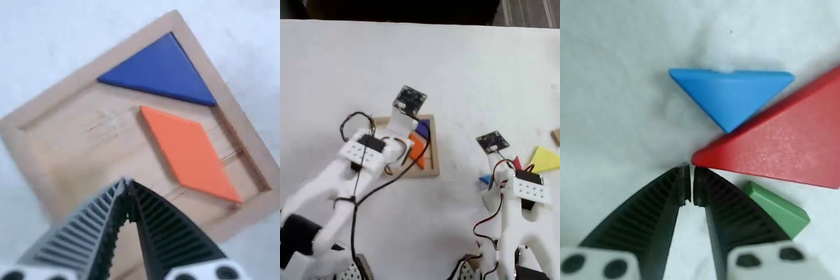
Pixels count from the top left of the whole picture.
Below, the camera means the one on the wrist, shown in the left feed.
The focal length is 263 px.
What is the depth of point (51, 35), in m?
0.155
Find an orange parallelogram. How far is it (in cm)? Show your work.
Location: (193, 154)
Opposite edges: (170, 165), (211, 143)
Size in the image = sqrt((211 - 170)**2 + (165 - 143)**2) = 47 px
Real size ~ 2.6 cm
Depth = focal length * real size / size in the image = 263 * 2.6 / 47 = 14.5 cm
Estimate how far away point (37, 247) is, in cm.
8.5
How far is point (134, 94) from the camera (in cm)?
15.1
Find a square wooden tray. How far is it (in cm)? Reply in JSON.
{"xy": [21, 125], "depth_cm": 15.4}
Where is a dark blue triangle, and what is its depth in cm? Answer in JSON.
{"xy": [160, 73], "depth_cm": 14.7}
